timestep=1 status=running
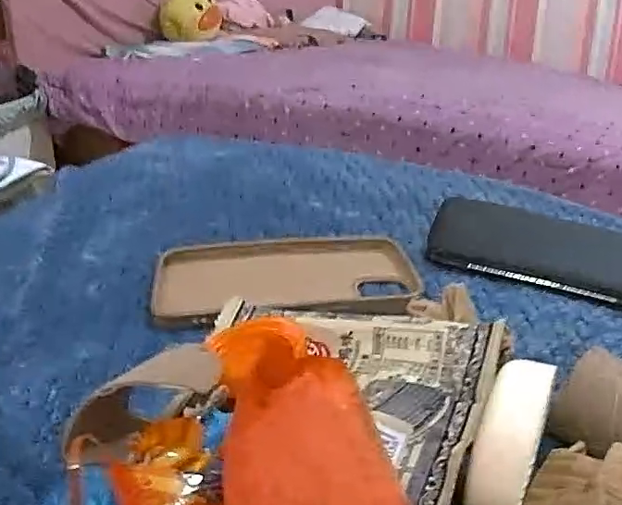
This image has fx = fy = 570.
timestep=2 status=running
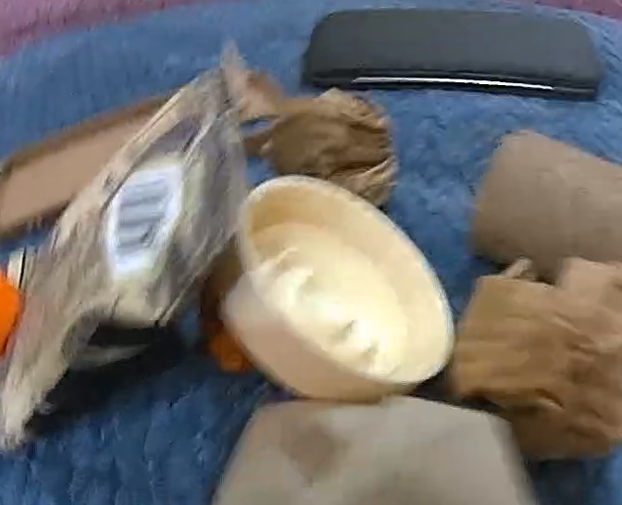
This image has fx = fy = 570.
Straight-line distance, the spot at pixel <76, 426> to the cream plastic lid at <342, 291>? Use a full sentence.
The cream plastic lid at <342, 291> lies at a distance from the spot at pixel <76, 426> of about 3 in.
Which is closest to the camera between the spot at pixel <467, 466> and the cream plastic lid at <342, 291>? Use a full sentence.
The spot at pixel <467, 466> and the cream plastic lid at <342, 291> differ in depth, and the closer of them is the spot at pixel <467, 466>.
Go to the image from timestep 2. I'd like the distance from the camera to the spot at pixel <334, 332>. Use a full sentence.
Along the camera's viewing axis, the spot at pixel <334, 332> is 5 in out.
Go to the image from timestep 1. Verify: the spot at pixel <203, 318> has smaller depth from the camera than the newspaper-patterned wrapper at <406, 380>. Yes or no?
no
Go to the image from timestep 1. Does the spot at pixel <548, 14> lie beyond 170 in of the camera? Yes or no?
no
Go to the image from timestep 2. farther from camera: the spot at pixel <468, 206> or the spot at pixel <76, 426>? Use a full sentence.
From the camera's viewpoint, the farther of the spot at pixel <468, 206> and the spot at pixel <76, 426> is the spot at pixel <468, 206>.
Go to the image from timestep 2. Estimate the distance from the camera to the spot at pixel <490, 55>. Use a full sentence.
The image puts the spot at pixel <490, 55> at a depth of 11 in.
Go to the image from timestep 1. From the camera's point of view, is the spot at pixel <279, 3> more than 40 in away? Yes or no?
yes
